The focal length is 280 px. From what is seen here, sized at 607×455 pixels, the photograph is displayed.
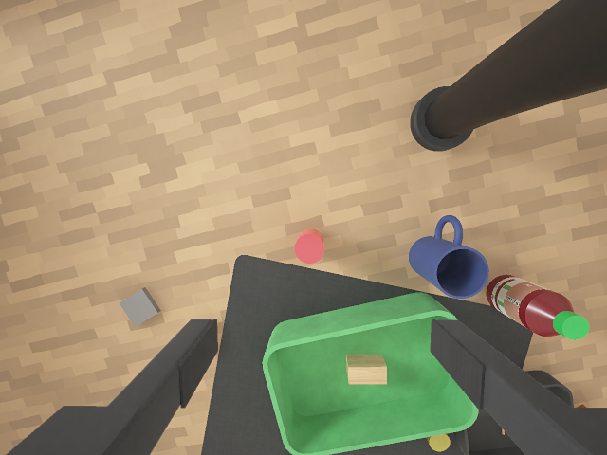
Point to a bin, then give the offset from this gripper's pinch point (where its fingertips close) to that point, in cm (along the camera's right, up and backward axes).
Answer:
(362, 409), offset (8.9, -25.0, -32.5)

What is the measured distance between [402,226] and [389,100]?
19.5 cm

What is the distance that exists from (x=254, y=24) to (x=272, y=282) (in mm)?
405

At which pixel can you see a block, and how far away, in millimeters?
(366, 369), 431 millimeters

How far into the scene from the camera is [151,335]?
1.602 ft

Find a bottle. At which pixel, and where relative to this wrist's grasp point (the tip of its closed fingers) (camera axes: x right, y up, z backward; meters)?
[536, 307], offset (0.286, -0.047, -0.213)

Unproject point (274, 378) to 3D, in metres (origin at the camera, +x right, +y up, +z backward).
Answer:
(-0.044, -0.228, -0.421)

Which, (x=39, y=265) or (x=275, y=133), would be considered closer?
(x=275, y=133)

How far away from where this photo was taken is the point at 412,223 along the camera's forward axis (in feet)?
1.464

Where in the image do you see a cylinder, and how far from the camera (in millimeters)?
[309,246], 386 millimeters

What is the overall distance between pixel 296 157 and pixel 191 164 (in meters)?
0.172

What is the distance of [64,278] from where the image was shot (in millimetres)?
487

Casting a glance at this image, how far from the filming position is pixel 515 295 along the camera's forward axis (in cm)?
39.0

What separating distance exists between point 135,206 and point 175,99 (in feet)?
0.615

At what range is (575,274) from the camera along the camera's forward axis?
0.440m

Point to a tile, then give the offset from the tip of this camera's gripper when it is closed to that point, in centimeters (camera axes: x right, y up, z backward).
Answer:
(139,306), offset (-28.8, -7.9, -33.1)

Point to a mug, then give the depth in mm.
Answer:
(454,267), 424 mm

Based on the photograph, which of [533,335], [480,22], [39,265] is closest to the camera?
[480,22]

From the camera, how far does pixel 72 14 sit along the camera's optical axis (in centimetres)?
44.2

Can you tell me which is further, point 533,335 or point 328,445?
point 533,335

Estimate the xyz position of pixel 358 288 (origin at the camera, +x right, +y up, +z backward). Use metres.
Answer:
(0.091, -0.101, -0.460)

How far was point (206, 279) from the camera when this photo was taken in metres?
0.473

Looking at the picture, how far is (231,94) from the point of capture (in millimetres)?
441
